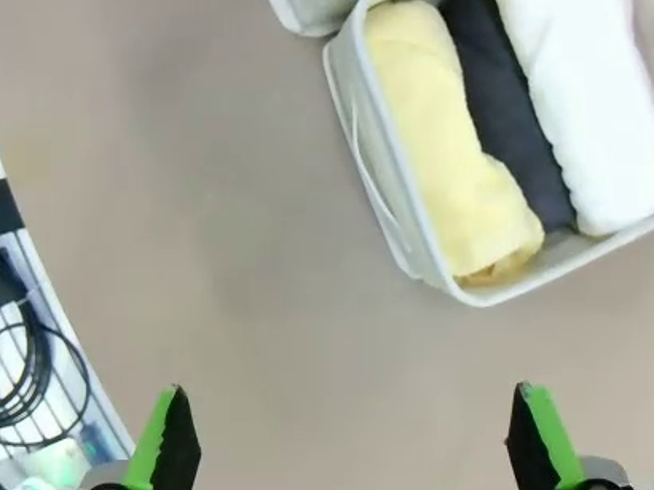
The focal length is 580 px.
The spot at pixel <337, 466> has a depth from the camera of 51.3 centimeters.
The spot at pixel <506, 289> has a depth from the camera of 37.2 centimeters.
The spot at pixel <8, 42> has a depth from the camera of 42.9 centimeters.
The spot at pixel <289, 163> has a depth from the camera of 47.5 centimeters.
The spot at pixel <581, 138> has a depth from the camera of 38.7 centimeters.
The spot at pixel <212, 454> has a depth from the camera of 49.6 centimeters.
The range from the camera to the spot at pixel <460, 327> is 51.2 centimeters.
